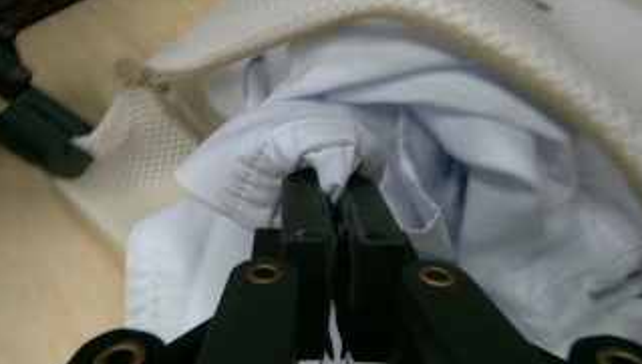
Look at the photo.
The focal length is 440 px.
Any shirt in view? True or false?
true
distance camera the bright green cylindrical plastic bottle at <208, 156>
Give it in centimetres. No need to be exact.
I can't tell, because I don't see any bright green cylindrical plastic bottle.
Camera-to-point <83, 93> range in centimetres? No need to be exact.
Estimated at 26 centimetres.
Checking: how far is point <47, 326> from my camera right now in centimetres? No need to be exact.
Estimated at 18 centimetres.
